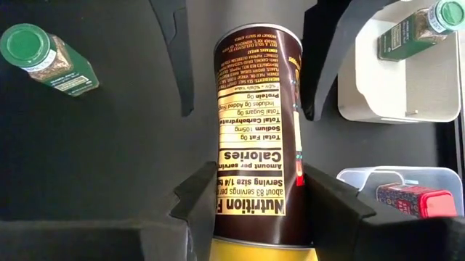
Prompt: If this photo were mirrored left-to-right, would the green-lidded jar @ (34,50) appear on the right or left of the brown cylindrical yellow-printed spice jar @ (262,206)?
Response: right

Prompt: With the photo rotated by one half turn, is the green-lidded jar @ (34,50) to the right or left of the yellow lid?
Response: right

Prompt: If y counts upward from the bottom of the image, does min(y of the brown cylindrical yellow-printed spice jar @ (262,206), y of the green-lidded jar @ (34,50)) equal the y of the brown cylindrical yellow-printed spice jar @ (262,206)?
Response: yes

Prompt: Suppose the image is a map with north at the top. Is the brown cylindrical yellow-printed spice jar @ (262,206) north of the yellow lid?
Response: yes

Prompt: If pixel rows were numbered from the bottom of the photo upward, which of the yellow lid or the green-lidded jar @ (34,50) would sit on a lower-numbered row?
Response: the yellow lid

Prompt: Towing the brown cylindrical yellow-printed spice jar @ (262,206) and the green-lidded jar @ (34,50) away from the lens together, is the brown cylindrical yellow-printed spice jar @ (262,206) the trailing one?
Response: yes

